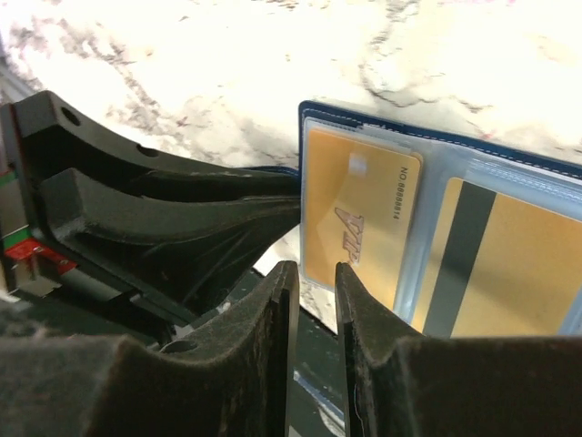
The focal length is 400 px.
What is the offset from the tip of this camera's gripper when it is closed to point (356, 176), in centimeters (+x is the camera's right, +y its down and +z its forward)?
(2.0, -3.9, 2.8)

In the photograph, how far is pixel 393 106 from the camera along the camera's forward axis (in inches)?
6.45

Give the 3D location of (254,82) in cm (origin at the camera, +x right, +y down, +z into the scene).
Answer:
(-2.0, -7.5, 21.9)

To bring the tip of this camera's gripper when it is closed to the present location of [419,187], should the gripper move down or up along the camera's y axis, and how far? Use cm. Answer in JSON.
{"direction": "up", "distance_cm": 3.3}

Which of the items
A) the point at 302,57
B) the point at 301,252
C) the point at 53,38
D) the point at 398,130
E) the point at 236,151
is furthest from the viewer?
the point at 53,38

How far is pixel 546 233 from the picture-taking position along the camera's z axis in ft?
0.427

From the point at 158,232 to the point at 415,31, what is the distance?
12.0cm

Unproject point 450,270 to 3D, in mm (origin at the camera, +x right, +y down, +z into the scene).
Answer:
(67, 22, 161)

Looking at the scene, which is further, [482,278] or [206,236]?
[206,236]

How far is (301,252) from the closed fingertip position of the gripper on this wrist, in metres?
0.071

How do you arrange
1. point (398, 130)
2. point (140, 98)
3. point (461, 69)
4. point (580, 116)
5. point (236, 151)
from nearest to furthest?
point (580, 116) → point (461, 69) → point (398, 130) → point (236, 151) → point (140, 98)

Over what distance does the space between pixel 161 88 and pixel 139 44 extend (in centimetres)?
3.4

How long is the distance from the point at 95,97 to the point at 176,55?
0.152m

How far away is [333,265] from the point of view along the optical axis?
20.7 cm

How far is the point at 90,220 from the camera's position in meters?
0.116

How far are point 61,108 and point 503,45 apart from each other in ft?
0.502

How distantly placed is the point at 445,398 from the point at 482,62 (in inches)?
5.39

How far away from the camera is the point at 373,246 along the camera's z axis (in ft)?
0.608

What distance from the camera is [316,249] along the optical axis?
210 mm

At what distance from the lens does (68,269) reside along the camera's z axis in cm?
12.5

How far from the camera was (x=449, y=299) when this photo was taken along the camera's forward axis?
6.52 inches

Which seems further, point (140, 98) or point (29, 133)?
point (140, 98)

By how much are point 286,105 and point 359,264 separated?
0.091 metres

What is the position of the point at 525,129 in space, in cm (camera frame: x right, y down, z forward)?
(8.2, -3.1, 13.0)

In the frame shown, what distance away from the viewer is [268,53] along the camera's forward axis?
0.669ft

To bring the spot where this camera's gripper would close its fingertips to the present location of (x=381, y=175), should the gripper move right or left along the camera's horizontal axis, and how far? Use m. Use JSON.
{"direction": "right", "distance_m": 0.030}

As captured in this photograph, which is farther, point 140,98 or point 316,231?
point 140,98
